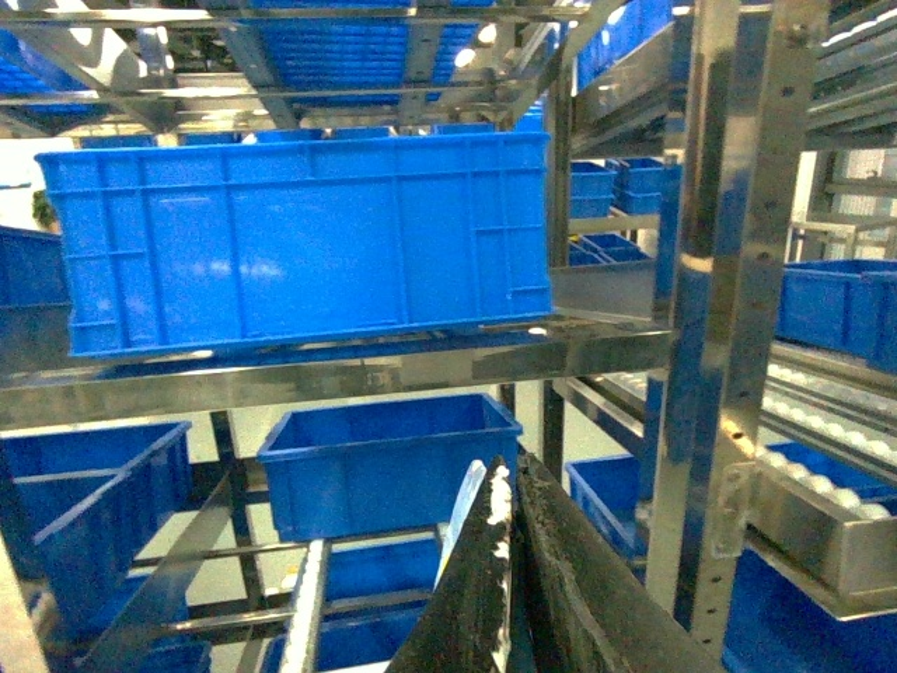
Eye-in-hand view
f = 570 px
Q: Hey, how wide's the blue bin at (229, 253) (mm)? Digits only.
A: 161
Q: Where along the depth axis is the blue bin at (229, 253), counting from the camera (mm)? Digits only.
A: 461
